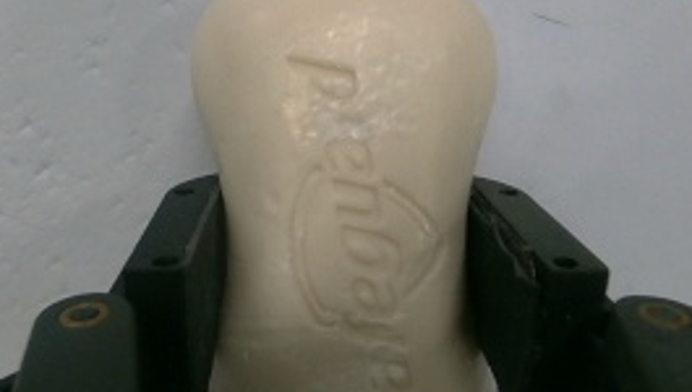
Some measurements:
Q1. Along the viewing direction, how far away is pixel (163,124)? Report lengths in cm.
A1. 11.0

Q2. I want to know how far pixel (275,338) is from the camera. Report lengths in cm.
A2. 7.7

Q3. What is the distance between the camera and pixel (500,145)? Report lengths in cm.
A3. 11.8

